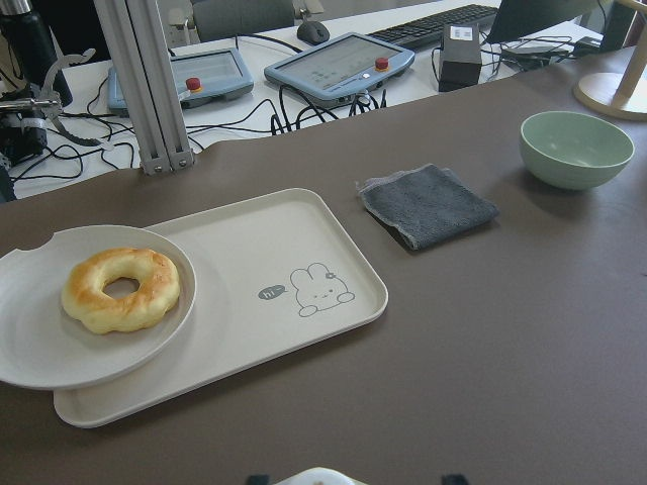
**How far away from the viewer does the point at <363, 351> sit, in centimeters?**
42.7

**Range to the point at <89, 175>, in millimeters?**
813

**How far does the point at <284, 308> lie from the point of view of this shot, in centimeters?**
46.1

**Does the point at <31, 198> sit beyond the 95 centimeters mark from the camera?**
Nope

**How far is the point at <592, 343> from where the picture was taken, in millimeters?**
432

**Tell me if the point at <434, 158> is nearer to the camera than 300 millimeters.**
Nope

